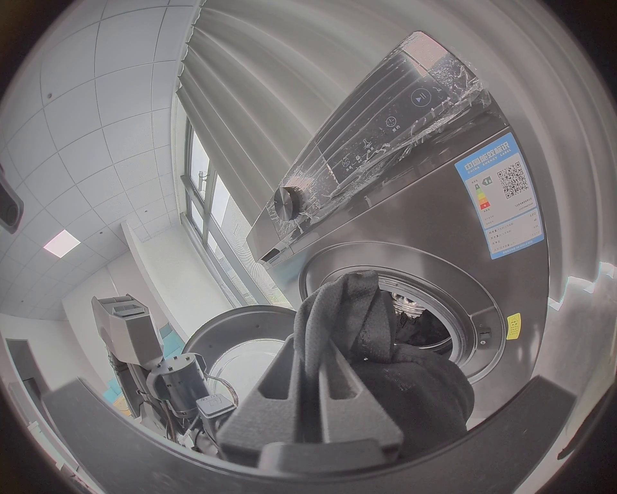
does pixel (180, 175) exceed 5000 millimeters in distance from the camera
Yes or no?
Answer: No
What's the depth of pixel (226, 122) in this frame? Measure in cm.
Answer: 83.5 centimeters
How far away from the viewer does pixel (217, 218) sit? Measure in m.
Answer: 2.449 meters
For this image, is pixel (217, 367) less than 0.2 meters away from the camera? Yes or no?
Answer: No
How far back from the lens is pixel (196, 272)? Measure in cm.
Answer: 323.3 centimeters
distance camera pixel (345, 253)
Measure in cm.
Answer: 26.6 centimeters
